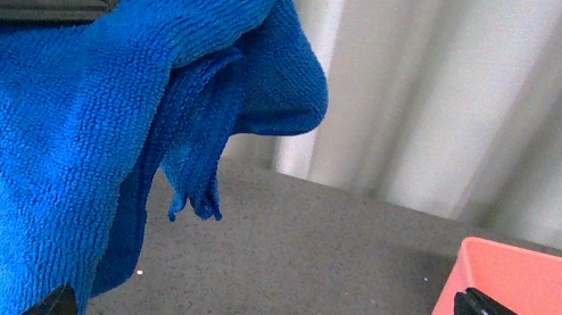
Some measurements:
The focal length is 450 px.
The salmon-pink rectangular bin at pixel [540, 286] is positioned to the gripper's right.
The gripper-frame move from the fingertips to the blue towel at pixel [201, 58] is 0.01 m to the left, 0.03 m up and 0.08 m forward.
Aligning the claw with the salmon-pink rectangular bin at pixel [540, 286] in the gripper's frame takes 0.29 m to the right and 0.21 m down.
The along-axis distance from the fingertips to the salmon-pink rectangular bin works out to 0.25 m.
